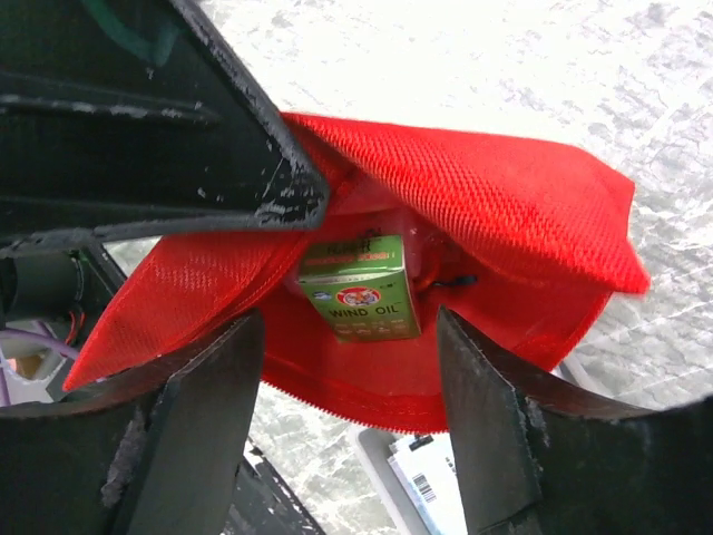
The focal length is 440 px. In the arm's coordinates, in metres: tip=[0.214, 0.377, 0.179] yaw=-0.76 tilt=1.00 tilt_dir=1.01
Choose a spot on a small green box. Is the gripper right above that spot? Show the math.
Small green box: at (354, 281)
Spot straight below the gripper: (430, 313)
Error right in the image ≈ 0.008 m (as if seen from straight overhead; perspective puts the point's pixel left of the landing spot)
Error up in the image ≈ 0.012 m
Image right, in the arm's axes = (cos(yaw), sin(yaw)) = (cos(-0.76), sin(-0.76)) = (0.725, -0.689)
Image up, in the arm's axes = (-sin(yaw), cos(yaw)) = (0.689, 0.725)
Move = error right × image right + error up × image up = 0.008 × (0.725, -0.689) + 0.012 × (0.689, 0.725) = (0.014, 0.003) m
New position = tip + move = (0.214, 0.377) + (0.014, 0.003) = (0.228, 0.380) m
Length of the move = √(0.014² + 0.003²) = 0.014 m
Lined up (within 0.02 m)? 0.014 < 0.02, so yes
